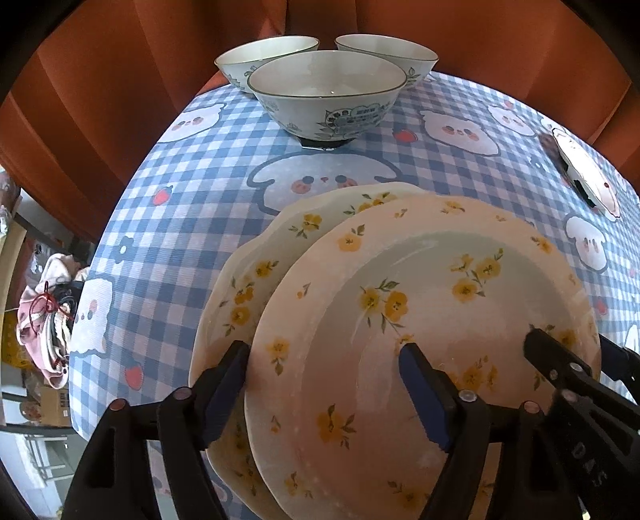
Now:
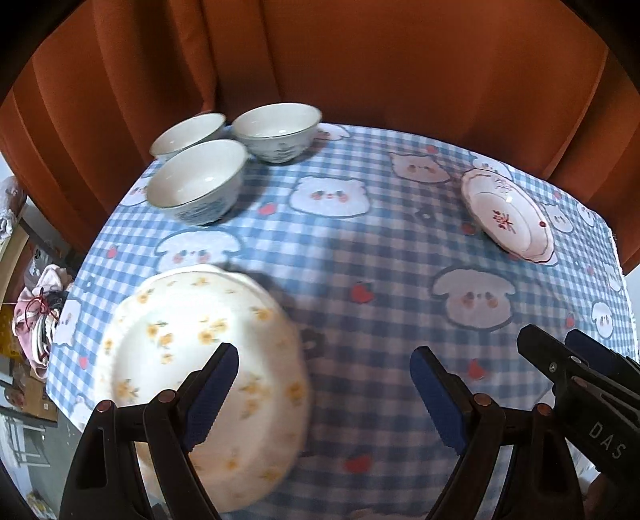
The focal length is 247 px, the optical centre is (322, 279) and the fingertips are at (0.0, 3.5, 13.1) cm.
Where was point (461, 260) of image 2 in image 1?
[572, 209]
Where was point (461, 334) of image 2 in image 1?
[589, 274]
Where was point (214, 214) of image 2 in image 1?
[359, 128]
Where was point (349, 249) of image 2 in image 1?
[504, 188]
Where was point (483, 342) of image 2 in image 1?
[599, 282]
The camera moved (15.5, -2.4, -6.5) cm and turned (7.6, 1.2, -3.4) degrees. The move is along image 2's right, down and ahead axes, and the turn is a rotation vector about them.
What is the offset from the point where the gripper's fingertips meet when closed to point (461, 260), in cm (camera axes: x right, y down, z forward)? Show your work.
In image 1: (572, 209)
Lens distortion: too large to triangulate
Estimated depth: about 26.0 cm
Right of the camera: about 16.4 cm
Down from the camera: about -2.3 cm
From the fingertips = (right, down, depth) - fingertips = (16.4, -2.3, 26.0) - (0.0, 3.5, 13.1) = (16.4, -5.8, 12.9) cm
Is that point where the fingertips would close? no
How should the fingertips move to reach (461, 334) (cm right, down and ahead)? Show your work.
In image 1: (589, 274)
Lens distortion: too large to triangulate
Estimated depth: about 21.8 cm
Right of the camera: about 14.1 cm
Down from the camera: about 5.5 cm
From the fingertips = (right, down, depth) - fingertips = (14.1, 5.5, 21.8) - (0.0, 3.5, 13.1) = (14.1, 2.0, 8.7) cm
Is that point where the fingertips would close? no
